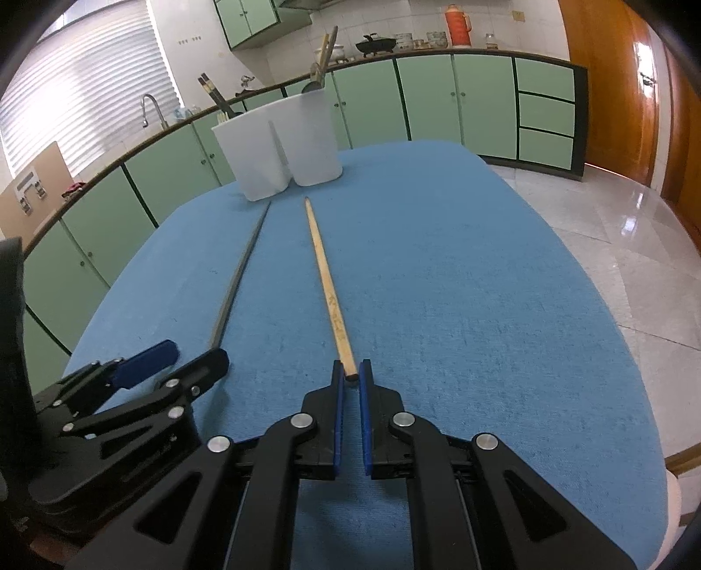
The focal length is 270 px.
Find the distance between the surface at x=546, y=369 and the camera. Answer in m. Leave out the unit.
=> 0.104
Find the distance between the surface at x=445, y=237 and the camera. Answer in m. Leave out the unit.
=> 0.191
Find the distance between the surface at x=461, y=215 and the camera. Answer in m. Leave out the unit.
=> 0.208
